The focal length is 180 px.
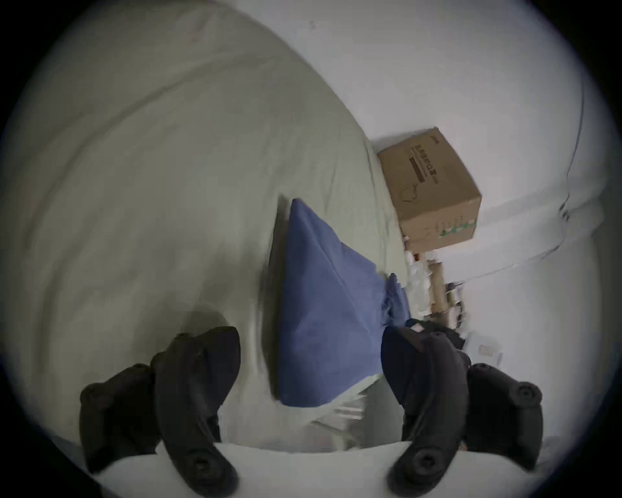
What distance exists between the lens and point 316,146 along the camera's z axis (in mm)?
250

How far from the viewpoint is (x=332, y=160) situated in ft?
0.956

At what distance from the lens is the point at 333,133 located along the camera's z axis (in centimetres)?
34.4

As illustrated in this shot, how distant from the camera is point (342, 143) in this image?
0.390 m

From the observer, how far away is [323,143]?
278 mm

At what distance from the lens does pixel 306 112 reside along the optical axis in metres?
0.247

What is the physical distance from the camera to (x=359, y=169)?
18.37 inches

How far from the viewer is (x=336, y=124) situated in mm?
389
